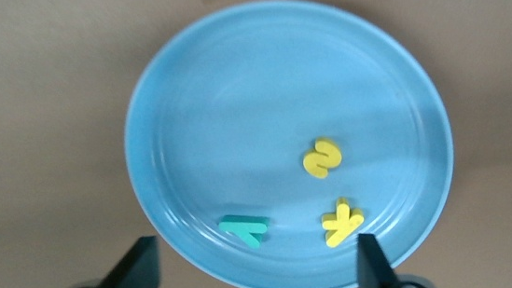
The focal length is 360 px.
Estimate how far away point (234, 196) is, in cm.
24.8
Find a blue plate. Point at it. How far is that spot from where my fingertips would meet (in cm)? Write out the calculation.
Where the fingertips would meet: pixel (259, 244), depth ≈ 16.4 cm
Blue plate: pixel (263, 77), depth ≈ 21.8 cm
Forward = object depth - fingertip depth = 21.8 - 16.4 = 5.4 cm
Right of the fingertips ≈ -0.1 cm
Down from the fingertips ≈ -8.0 cm
Distance = sqrt(forward^2 + right^2 + down^2) = sqrt(5.4^2 + (-0.1)^2 + (-8.0)^2) = 9.7 cm
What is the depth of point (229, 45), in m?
0.210
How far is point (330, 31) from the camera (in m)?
0.199
